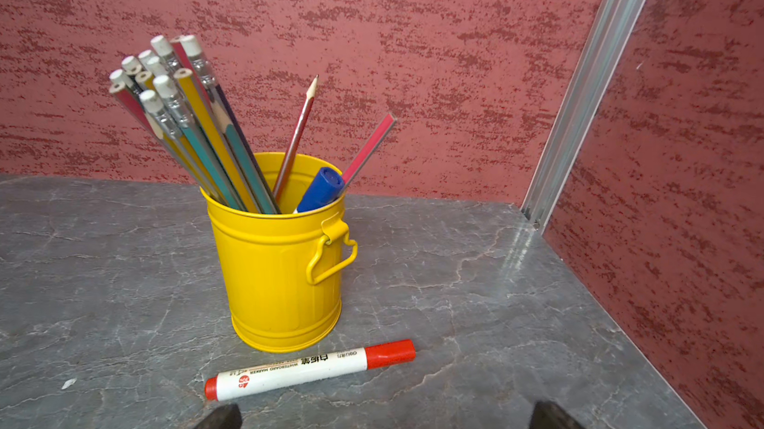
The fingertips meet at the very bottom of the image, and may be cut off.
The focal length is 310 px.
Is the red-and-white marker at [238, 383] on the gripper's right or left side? Left.
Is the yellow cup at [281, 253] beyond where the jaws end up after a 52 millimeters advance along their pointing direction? Yes.
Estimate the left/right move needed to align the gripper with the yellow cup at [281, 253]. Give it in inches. Left by 2.5 inches.
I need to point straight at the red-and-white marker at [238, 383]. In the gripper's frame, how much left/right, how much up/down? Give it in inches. Left by 3.8 inches, then down by 3.1 inches.
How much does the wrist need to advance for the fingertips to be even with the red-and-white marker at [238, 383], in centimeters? 8.3 centimeters.
